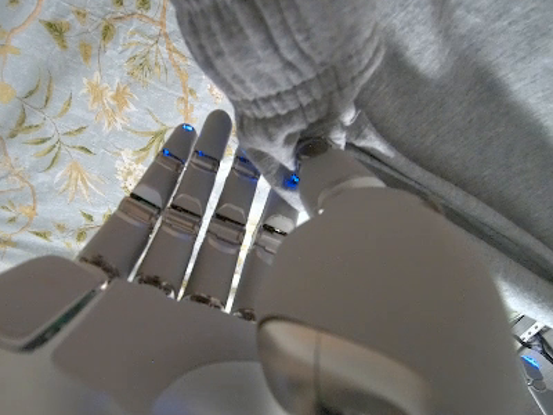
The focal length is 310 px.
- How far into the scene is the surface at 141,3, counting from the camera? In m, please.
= 0.533
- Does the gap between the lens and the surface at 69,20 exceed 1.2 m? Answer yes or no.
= No
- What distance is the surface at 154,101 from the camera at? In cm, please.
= 60.2
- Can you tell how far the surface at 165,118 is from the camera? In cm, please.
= 62.0
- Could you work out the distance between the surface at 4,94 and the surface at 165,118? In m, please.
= 0.318
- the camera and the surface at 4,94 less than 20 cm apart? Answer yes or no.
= No
